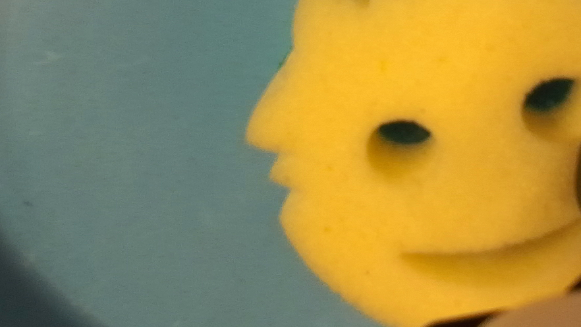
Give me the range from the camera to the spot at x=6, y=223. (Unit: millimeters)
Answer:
224
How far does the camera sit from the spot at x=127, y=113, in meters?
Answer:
0.202
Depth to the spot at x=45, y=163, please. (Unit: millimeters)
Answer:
212
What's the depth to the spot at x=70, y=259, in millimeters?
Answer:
230
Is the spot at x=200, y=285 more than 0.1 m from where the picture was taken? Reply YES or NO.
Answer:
YES
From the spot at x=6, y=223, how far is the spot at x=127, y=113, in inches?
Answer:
2.2
